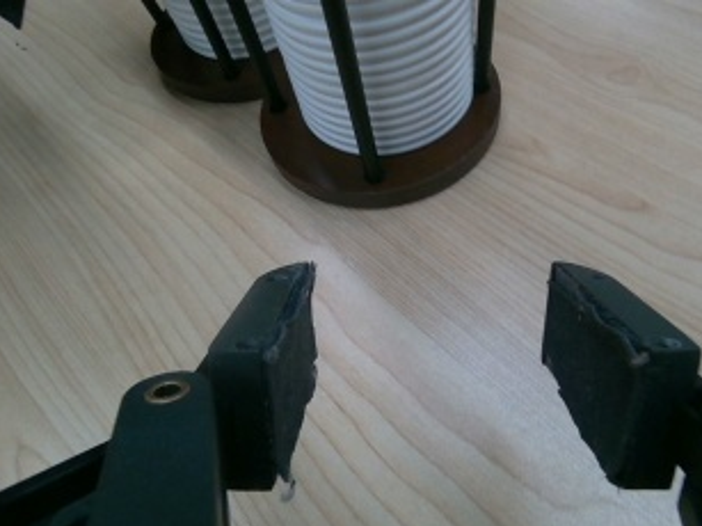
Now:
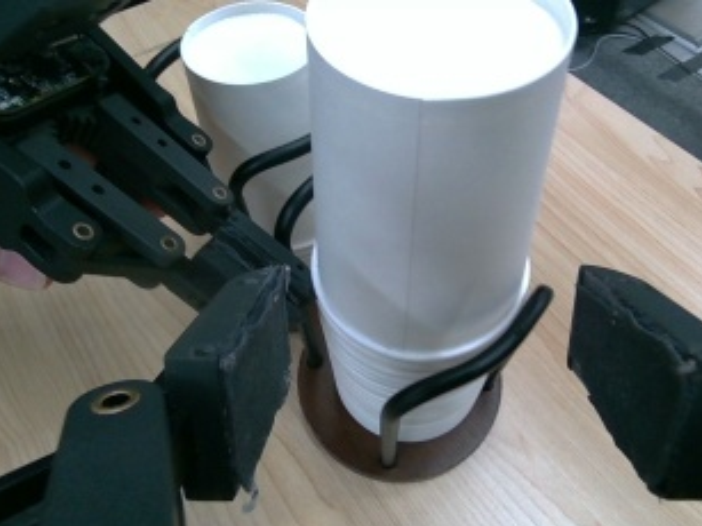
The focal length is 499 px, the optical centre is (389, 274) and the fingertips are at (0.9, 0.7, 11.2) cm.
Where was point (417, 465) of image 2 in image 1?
[410, 182]
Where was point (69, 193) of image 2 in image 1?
out of view
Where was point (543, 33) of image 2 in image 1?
out of view
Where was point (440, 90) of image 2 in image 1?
out of view
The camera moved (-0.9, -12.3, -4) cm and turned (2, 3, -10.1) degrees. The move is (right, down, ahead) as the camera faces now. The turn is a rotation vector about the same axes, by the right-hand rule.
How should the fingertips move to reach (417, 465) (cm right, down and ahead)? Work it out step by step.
Same point in image 1: (410, 182)
Lens distortion: small
With the camera's turn undone = (410, 182) rotated by (-2, -3, 10.1) degrees = (398, 203)
Parallax in y = 203 - 465 = -262 px
Pixels from centre = 203 - 274 = -71 px
Depth = (focal length * move down - pixels from centre * move ahead) / parallax = (499 * (-12.3) - (-71) * (-4)) / (-262) = (-6137.7 - 284) / (-262) = -6421.7 / (-262) = 24.5 cm
Right of the camera = (x - centre x) * depth / focal length = (417 - 389) * 24.5 / 499 = 1.4 cm
Down from the camera = (y - centre y) * depth / focal length = (465 - 274) * 24.5 / 499 = 9.4 cm
From the fingertips = (right, down, depth) - fingertips = (1.4, 9.4, 24.5) - (0.9, 0.7, 11.2) = (0.5, 8.7, 13.3) cm
If I closed now, would that point be between the fingertips? no
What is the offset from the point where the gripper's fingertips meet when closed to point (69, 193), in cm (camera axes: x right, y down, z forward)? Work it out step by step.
Same point in image 1: out of view, so can't triangulate
Estimated depth ~ 13.4 cm
Right of the camera = (x - centre x) * depth / focal length = (69 - 389) * 13.4 / 499 = -8.6 cm
Down from the camera = (y - centre y) * depth / focal length = (193 - 274) * 13.4 / 499 = -2.2 cm
From the fingertips = (right, down, depth) - fingertips = (-8.6, -2.2, 13.4) - (0.9, 0.7, 11.2) = (-9.5, -2.9, 2.2) cm
If I closed now, would that point be between the fingertips? no
